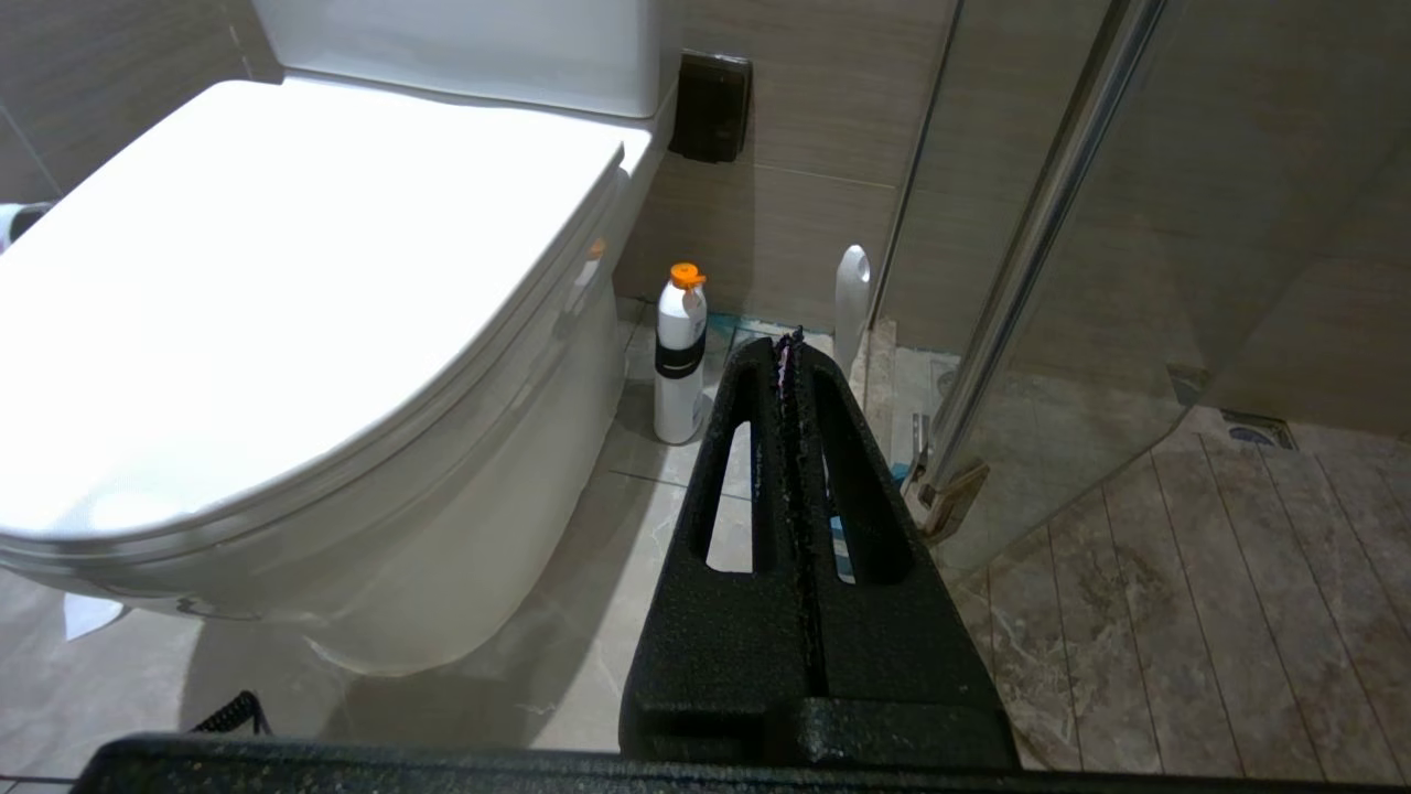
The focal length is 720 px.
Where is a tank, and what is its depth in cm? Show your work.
Position in the image: (560, 53)
Edge pixels: (278, 58), (678, 58)
Apparent span = 678 - 278 = 400 px
Physical span ≈ 41.1 cm
Depth = focal length × physical span / apparent span = 720 × 41.1 / 400 = 74.0 cm
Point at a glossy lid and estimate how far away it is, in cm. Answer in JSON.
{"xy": [277, 268], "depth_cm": 49.3}
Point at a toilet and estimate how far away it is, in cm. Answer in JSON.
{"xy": [311, 351], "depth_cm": 44.0}
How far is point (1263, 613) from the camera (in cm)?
79.2
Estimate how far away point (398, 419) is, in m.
0.415
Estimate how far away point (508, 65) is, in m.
0.696
